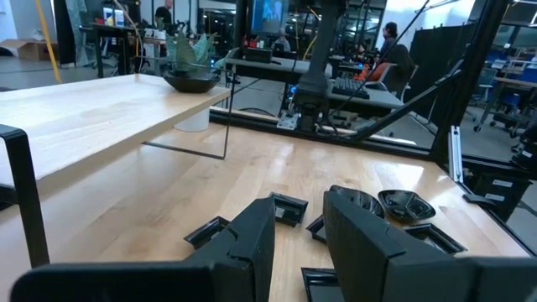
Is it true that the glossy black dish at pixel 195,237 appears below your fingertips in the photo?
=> Yes.
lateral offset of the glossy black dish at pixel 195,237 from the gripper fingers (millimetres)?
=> For the glossy black dish at pixel 195,237: 101 millimetres left.
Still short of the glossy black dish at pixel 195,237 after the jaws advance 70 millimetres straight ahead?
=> Yes.
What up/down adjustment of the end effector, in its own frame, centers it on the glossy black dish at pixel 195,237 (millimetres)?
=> The up/down offset of the glossy black dish at pixel 195,237 from the tool axis, in the gripper's own frame, is 149 millimetres down.
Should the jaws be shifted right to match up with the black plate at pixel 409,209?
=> Yes.
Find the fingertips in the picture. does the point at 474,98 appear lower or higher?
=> In the picture, the point at 474,98 appears higher than the fingertips.
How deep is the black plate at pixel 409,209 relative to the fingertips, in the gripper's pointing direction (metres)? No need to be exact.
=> Close to 0.28 metres.
